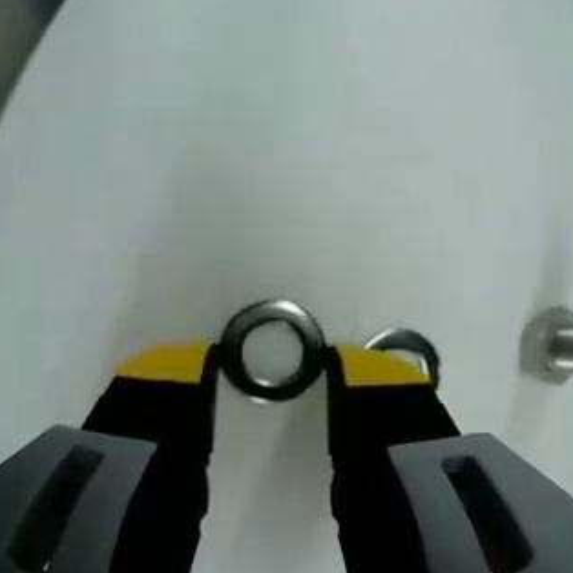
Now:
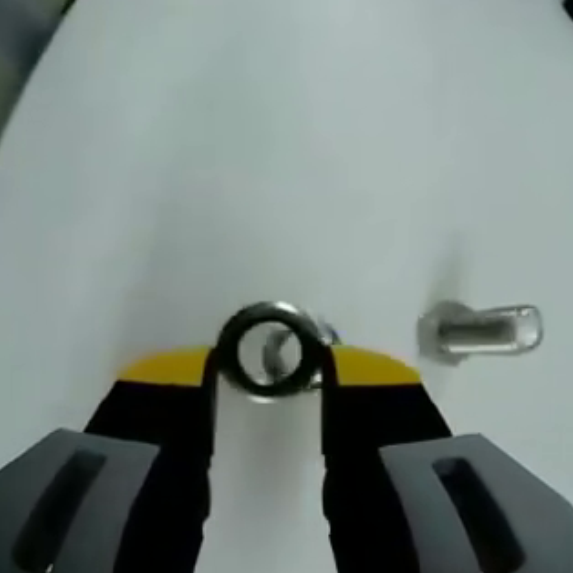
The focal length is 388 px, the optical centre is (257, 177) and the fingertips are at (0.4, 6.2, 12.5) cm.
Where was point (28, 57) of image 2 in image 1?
[51, 11]
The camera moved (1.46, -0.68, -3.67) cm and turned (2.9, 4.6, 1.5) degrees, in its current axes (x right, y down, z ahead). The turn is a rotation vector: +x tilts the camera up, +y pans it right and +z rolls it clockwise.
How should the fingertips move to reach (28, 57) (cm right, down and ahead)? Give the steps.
In image 1: (51, 11)
Lens distortion: too large to triangulate
Depth by eye ≈ 23.5 cm
Right of the camera ≈ -16.5 cm
Down from the camera ≈ -8.7 cm
Offset = (right, down, depth) - fingertips = (-16.5, -8.7, 23.5) - (0.4, 6.2, 12.5) = (-16.9, -14.9, 11.0) cm
Between the fingers? no
